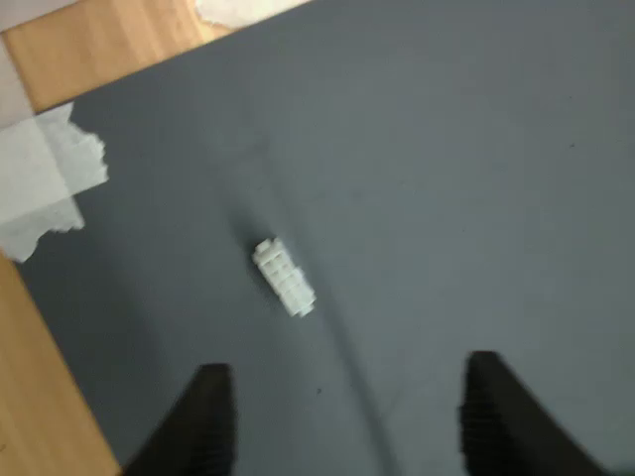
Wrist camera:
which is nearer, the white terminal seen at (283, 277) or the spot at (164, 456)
spot at (164, 456)

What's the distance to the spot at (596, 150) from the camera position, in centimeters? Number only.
24.8

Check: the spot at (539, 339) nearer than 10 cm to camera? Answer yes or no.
no

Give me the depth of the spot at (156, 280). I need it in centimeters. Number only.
23.0

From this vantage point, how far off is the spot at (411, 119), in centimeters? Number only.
23.6

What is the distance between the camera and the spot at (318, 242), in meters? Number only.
0.236

